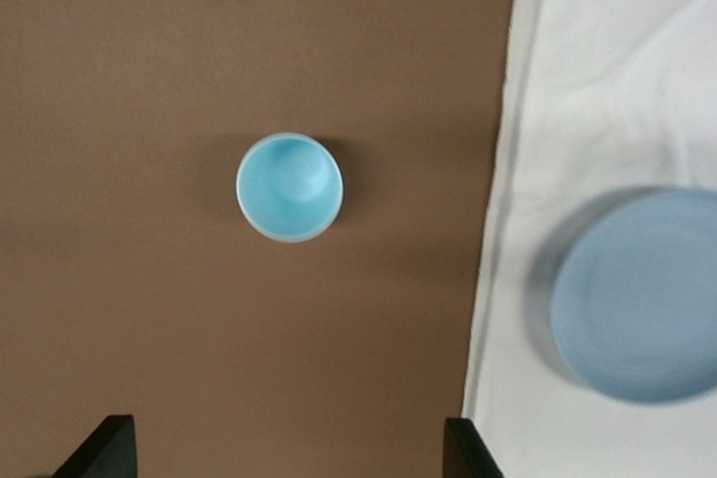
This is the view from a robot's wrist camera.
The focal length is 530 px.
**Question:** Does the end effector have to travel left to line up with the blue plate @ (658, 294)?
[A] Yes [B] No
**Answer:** B

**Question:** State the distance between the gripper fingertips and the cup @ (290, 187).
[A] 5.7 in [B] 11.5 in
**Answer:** B

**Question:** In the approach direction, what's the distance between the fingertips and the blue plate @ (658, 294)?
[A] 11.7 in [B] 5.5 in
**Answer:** A

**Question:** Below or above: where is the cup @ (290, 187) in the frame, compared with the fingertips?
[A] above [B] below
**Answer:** A

